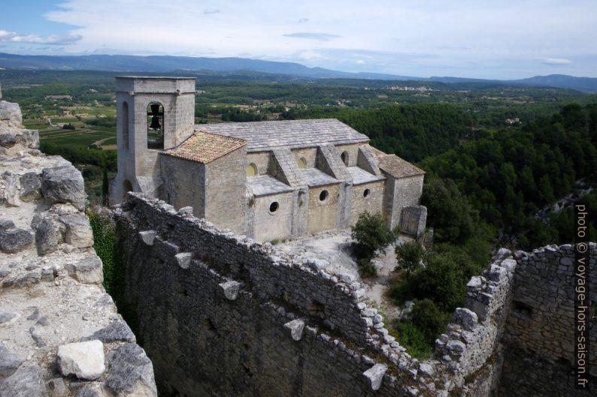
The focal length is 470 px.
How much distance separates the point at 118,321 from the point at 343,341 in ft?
9.91

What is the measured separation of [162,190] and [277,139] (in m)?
5.63

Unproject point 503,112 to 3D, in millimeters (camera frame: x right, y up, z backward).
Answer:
(34130, 14278, -77750)

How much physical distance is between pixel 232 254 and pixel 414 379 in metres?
3.22

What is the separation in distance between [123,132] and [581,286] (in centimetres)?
1483

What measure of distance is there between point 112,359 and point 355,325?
320 cm

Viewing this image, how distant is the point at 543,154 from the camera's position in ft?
102

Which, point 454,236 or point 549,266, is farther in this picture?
point 454,236

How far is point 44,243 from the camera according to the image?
444 cm

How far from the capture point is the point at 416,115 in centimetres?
4984

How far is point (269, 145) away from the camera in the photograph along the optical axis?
1939cm

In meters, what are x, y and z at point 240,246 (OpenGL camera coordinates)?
(-0.86, -0.72, -6.97)

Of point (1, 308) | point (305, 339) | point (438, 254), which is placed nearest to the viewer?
point (1, 308)

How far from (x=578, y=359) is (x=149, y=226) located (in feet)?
24.5

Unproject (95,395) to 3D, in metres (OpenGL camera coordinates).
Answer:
(-1.26, -1.22, -2.90)

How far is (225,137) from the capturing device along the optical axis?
1664cm

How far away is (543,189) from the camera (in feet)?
96.1

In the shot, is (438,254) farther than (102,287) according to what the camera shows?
Yes

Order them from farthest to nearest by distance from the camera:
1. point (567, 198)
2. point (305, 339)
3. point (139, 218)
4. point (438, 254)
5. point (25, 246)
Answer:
point (567, 198)
point (438, 254)
point (139, 218)
point (305, 339)
point (25, 246)

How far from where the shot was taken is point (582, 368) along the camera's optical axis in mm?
7066

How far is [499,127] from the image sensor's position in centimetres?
5981

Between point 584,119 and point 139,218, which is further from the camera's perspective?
point 584,119

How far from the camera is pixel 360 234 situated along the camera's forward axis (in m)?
17.8
